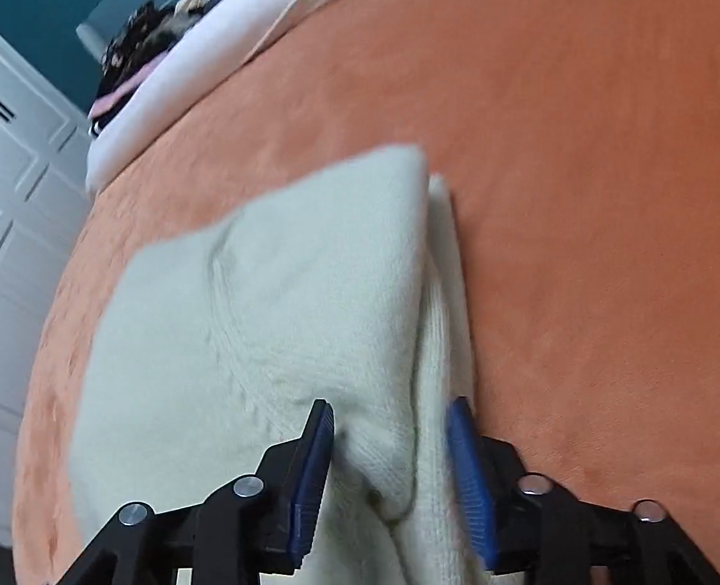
> What's the depth to the garment at 274,320, in centimetres?
about 16.6 centimeters
> In three-dimensional space, how far apart are pixel 580,439 and pixel 502,373, in centimetres?
about 4.7 centimeters
